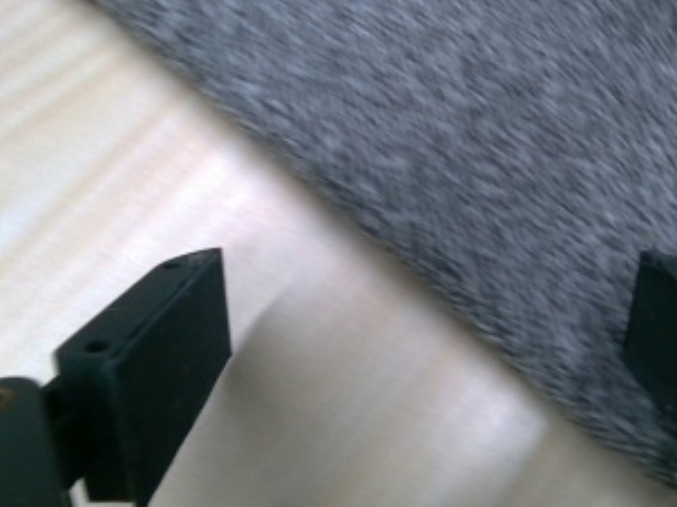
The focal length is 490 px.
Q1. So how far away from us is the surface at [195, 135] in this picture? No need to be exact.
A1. approximately 13 cm

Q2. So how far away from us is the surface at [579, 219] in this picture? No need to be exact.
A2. approximately 9 cm

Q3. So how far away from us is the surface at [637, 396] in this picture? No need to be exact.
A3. approximately 8 cm

